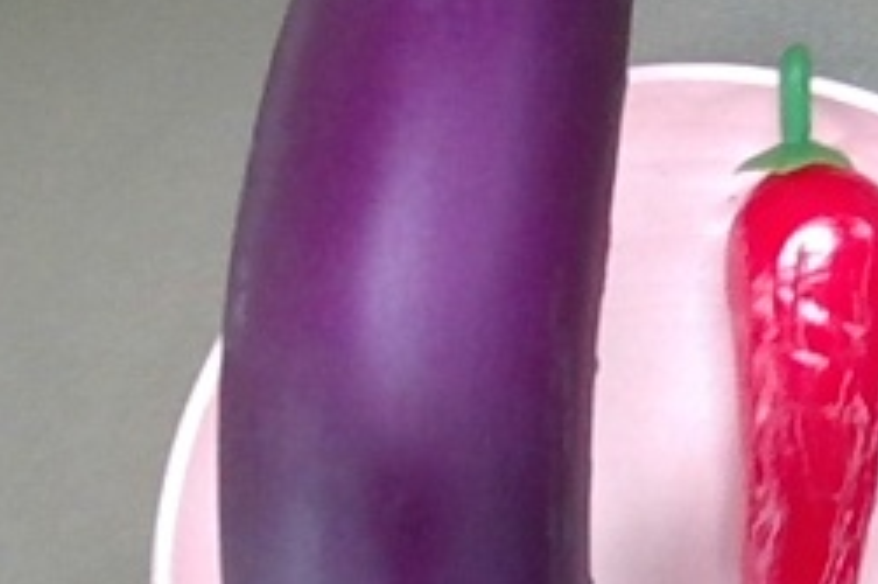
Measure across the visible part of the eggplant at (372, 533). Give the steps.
Actual span ≈ 3.3 cm
Edges: (221, 529), (584, 541)
Span in the image = √((584 - 221)² + (541 - 529)²) = 363 px
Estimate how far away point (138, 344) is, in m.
0.28
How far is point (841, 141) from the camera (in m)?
0.24
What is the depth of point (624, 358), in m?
0.26
